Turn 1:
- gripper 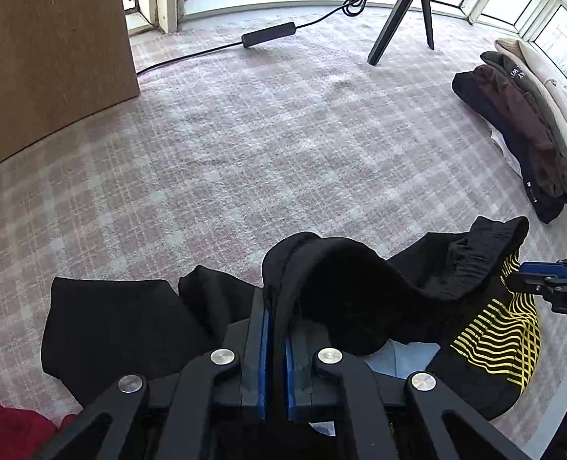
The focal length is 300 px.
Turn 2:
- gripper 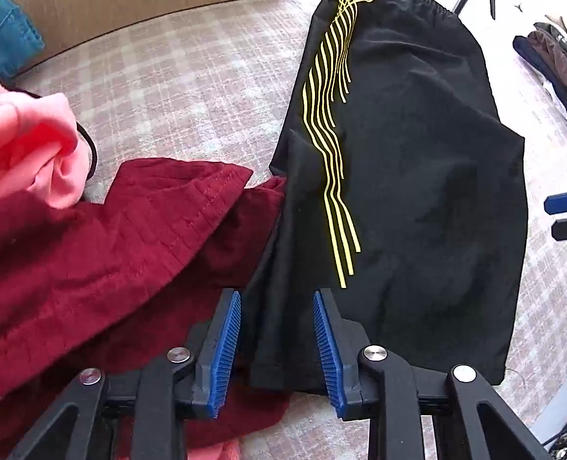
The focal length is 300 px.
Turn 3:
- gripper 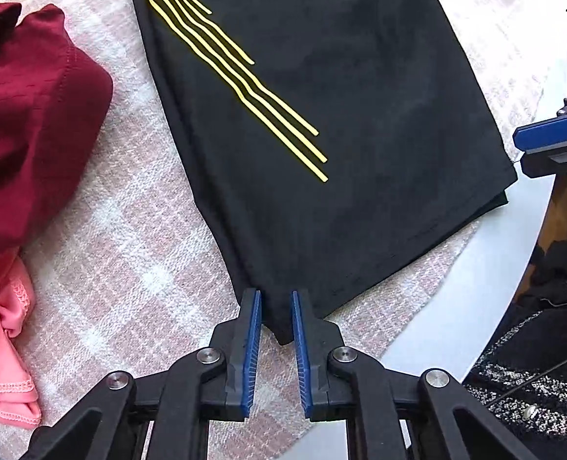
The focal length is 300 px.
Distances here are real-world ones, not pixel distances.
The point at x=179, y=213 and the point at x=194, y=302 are 2.1 inches apart.
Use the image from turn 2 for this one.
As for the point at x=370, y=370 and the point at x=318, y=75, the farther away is the point at x=318, y=75.
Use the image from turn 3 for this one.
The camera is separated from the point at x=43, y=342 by 5.5 inches.
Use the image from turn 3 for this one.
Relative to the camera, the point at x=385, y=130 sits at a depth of 7.8 inches.
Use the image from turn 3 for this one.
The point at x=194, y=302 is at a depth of 6.7 inches.
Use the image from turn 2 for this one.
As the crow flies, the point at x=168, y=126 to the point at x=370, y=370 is 9.9 inches.
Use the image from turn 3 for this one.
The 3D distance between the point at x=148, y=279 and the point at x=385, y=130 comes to 7.4 inches.
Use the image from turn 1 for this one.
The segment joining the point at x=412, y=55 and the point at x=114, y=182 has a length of 19.0 inches.
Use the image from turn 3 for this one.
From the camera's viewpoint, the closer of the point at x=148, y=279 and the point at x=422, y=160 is the point at x=148, y=279.
